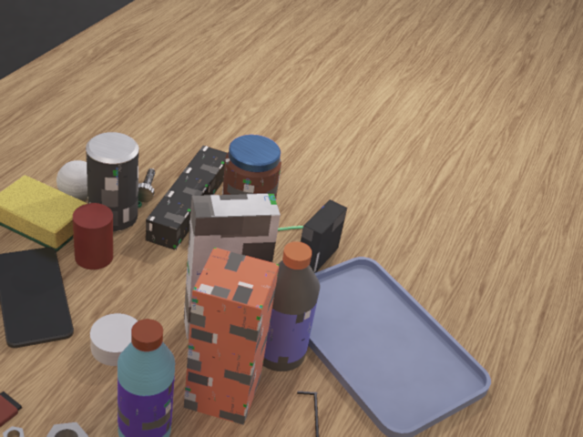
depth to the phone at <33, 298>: 97.7 centimetres
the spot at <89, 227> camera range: 99.4 centimetres
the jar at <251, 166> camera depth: 108.5 centimetres
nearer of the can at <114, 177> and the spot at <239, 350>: the spot at <239, 350>
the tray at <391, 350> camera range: 99.4 centimetres
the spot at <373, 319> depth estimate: 103.1 centimetres
